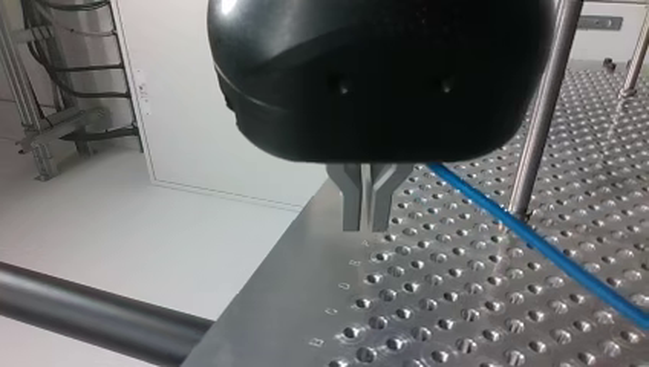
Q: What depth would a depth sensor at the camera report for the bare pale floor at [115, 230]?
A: 146.1 centimetres
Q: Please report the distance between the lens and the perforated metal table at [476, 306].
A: 22.8 centimetres
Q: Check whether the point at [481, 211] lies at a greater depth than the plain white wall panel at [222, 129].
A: nope
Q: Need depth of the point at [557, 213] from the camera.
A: 30.5 centimetres
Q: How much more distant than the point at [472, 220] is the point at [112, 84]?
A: 150.9 centimetres
